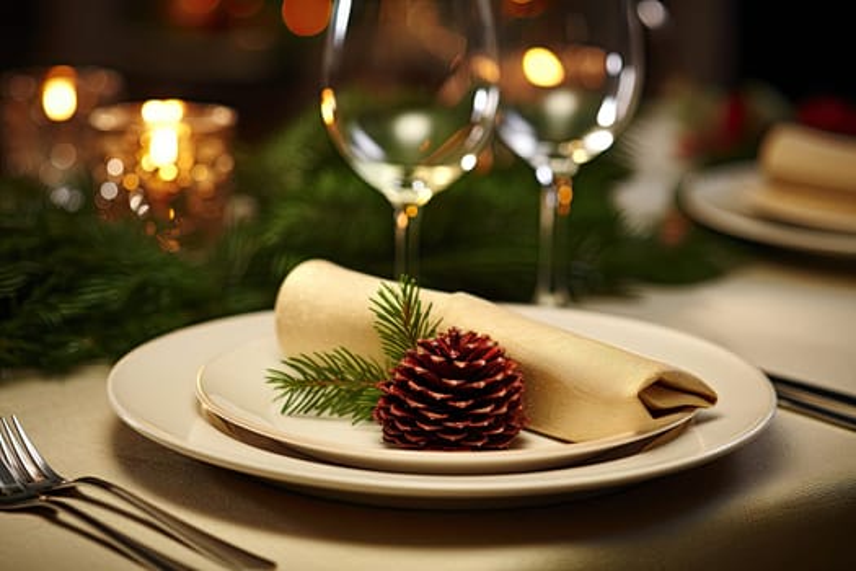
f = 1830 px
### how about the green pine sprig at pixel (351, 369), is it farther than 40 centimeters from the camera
yes

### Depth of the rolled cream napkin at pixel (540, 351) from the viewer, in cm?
The depth is 77.1 centimeters.

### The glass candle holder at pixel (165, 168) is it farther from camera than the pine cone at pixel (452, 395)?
yes

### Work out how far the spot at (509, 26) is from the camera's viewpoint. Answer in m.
Depth: 1.005 meters.

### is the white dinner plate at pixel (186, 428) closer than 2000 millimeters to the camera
yes

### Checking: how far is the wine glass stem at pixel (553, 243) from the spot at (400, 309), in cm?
Around 25.5 centimeters.

